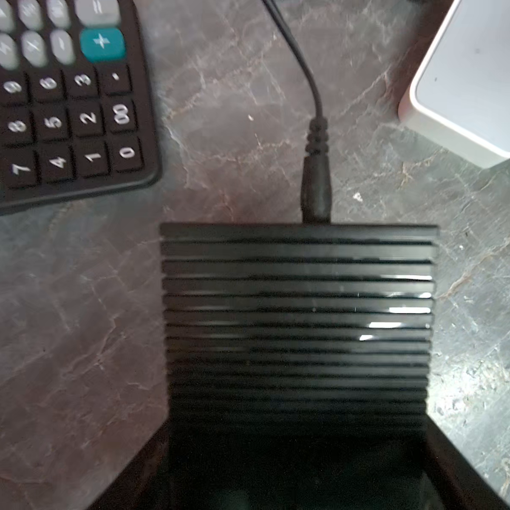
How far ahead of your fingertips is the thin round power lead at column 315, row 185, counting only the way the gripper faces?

About 0.6in.

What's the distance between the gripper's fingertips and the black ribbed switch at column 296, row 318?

About 1.8in.

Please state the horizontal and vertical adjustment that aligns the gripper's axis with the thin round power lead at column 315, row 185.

Right 0.3in, up 2.7in.

